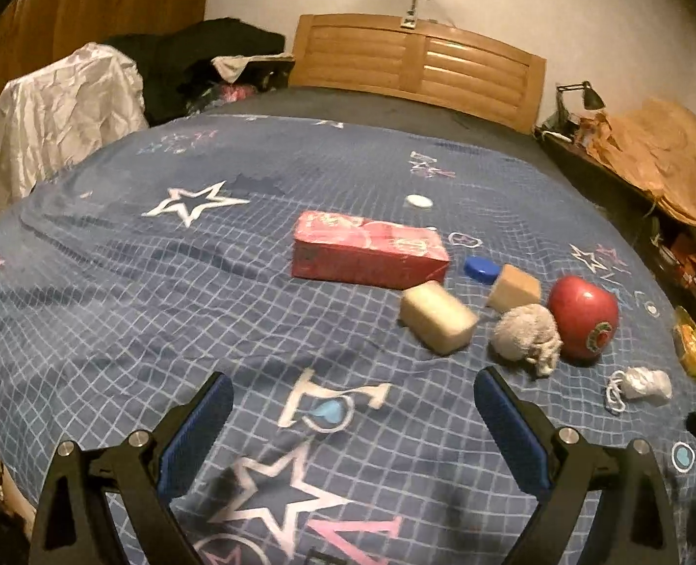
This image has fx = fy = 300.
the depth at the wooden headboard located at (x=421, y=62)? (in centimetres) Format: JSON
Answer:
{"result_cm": 136.1}
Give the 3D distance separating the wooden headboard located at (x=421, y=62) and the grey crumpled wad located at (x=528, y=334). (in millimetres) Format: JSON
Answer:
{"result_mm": 1787}
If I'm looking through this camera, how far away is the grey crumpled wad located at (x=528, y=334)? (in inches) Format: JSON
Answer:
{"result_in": 7.3}
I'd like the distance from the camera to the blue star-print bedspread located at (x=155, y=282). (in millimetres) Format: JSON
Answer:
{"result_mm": 231}
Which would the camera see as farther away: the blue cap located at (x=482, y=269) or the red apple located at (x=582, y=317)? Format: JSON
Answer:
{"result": "blue cap"}
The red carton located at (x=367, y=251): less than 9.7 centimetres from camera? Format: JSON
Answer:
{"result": false}
